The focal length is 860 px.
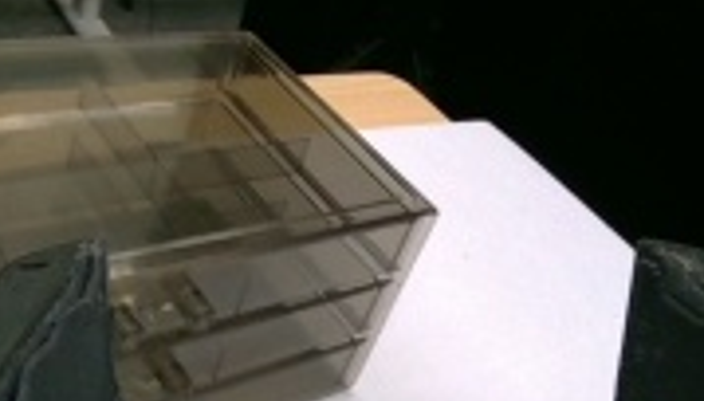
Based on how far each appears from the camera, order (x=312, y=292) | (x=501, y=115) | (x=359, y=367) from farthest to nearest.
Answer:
(x=501, y=115), (x=359, y=367), (x=312, y=292)

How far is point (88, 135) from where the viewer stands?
34.6cm

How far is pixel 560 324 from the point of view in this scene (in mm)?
472

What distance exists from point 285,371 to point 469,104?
1.161 metres

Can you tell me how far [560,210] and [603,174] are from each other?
2.327ft

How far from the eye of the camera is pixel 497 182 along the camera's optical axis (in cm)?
57.3

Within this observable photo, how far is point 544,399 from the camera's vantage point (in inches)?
16.48

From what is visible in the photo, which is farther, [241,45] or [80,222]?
[241,45]

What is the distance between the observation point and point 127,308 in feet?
0.829

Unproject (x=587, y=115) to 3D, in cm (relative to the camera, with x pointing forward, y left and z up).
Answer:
(126.2, -33.7, 11.8)

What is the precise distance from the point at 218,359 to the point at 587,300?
0.273 metres

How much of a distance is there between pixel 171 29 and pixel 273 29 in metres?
0.558

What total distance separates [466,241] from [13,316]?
43.3 cm

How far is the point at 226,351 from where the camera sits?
0.298 meters

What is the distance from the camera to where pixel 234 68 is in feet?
1.258

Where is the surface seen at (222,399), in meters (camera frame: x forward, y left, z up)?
(0.316, 0.049, -0.075)

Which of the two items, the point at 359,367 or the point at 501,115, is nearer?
the point at 359,367

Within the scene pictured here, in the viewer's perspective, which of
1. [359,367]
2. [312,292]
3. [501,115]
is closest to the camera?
[312,292]

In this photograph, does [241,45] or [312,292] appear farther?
[241,45]

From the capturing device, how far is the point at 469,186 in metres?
0.558

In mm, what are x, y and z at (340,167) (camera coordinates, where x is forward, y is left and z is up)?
(343, 5, 13)

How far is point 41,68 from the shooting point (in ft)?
1.075

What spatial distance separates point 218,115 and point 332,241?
0.382 feet
